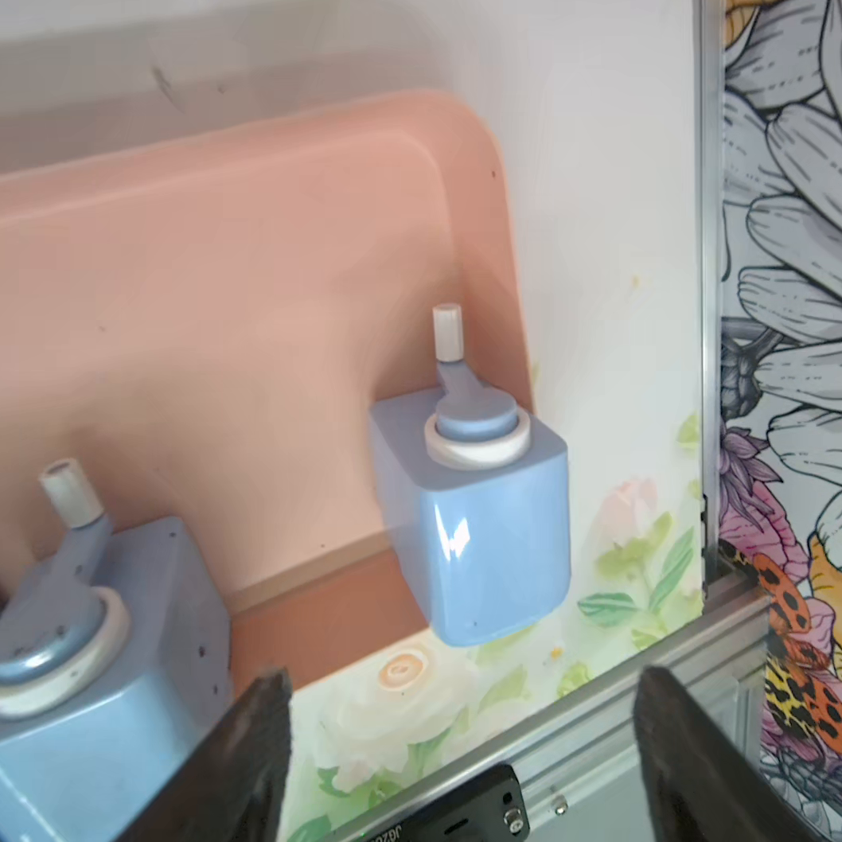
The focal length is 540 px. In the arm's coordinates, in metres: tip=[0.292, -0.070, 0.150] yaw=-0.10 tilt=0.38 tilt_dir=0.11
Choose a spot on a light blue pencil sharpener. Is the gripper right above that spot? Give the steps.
Light blue pencil sharpener: at (469, 458)
Going straight down, the gripper lands at: (343, 385)
Offset right in the image ≈ 0.029 m
Offset up in the image ≈ 0.000 m
Image right, in the arm's axes = (cos(yaw), sin(yaw)) = (cos(-0.10), sin(-0.10)) = (0.995, -0.100)
Image up, in the arm's axes = (-sin(yaw), cos(yaw)) = (0.100, 0.995)
Move = offset right · image right + offset up · image up = 0.029 · (0.995, -0.100) + 0.000 · (0.100, 0.995) = (0.029, -0.003) m
New position = tip + move = (0.292, -0.070) + (0.029, -0.003) = (0.321, -0.073) m
Distance to move = √(0.029² + (-0.003)²) = 0.029 m
Lined up (within 0.02 m)? 0.029 ≥ 0.02, so no
